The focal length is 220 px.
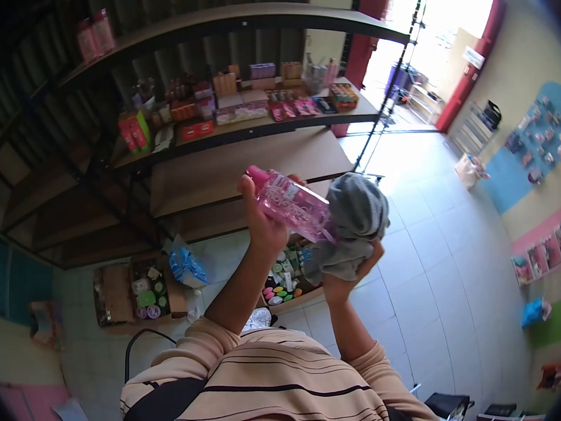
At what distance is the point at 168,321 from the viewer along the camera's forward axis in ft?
2.947

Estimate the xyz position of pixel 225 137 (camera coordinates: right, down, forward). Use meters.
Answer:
(-0.404, -0.542, 1.510)

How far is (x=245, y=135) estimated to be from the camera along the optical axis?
154.8 centimetres

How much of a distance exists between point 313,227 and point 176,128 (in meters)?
0.734

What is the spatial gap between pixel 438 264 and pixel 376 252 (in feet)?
5.355

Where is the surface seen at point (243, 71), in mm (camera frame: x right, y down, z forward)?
(-237, -911, 1182)

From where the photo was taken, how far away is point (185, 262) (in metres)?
1.021

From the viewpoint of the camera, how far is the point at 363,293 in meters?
1.208

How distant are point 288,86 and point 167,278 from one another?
1200 mm

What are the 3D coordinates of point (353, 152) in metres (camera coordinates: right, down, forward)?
(0.719, -0.581, 2.008)

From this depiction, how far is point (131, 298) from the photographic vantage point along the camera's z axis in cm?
94.8

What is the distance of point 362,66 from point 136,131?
1.518 m

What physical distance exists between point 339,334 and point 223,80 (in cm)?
96.1

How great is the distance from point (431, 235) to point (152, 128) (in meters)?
2.047

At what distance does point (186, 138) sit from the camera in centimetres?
70.8

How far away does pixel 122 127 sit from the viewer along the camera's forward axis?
0.569 metres

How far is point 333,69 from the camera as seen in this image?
0.859 meters

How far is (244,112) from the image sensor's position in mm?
745
